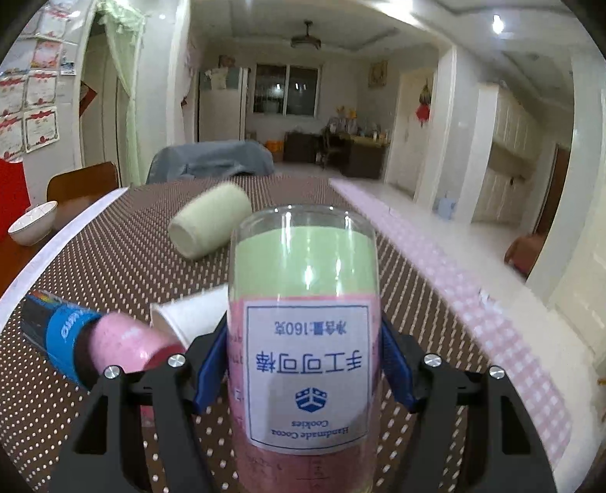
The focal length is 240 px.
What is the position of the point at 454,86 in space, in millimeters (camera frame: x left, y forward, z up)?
(-1843, 1971, 1972)

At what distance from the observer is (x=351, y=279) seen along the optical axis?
8.2cm

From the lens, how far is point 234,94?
2954mm

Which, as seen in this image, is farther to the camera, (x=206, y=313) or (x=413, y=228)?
(x=413, y=228)

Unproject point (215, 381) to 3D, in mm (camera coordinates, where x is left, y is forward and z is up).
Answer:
(34, 77, -52)

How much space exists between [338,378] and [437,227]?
283.6 cm

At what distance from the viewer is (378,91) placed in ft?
11.70

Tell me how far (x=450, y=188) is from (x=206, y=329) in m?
3.38

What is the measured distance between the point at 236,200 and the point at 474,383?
317mm

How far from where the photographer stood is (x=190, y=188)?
1.805ft

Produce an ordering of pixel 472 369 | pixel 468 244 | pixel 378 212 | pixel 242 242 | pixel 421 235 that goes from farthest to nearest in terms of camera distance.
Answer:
pixel 468 244 → pixel 378 212 → pixel 421 235 → pixel 472 369 → pixel 242 242

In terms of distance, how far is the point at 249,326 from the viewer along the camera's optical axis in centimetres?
7.8

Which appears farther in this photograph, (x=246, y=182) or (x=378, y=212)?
(x=246, y=182)

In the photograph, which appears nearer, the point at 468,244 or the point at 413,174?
the point at 468,244

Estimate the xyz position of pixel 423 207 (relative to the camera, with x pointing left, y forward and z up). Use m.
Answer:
(-1.654, 2.955, 0.539)

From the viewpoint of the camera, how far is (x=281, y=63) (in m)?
3.68

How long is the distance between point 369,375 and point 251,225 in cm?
7.3

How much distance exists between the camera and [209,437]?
11.2 cm

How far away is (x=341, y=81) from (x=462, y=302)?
5165 millimetres

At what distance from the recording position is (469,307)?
24.4 cm

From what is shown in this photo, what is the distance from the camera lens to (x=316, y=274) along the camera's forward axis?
79 millimetres

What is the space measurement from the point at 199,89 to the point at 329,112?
2.66 metres

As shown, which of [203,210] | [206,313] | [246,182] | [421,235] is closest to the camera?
[206,313]
